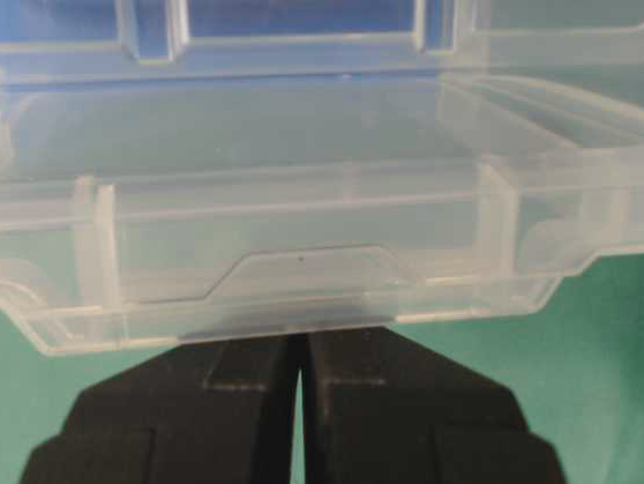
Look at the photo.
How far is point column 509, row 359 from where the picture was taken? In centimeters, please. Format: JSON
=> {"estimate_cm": 32}
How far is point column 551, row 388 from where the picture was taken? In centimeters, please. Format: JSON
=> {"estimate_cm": 33}
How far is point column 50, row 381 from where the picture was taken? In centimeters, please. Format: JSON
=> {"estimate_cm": 29}
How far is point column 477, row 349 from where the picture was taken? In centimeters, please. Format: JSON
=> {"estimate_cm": 32}
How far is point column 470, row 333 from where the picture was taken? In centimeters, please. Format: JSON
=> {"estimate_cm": 32}
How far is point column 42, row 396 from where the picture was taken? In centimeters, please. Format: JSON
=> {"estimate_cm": 29}
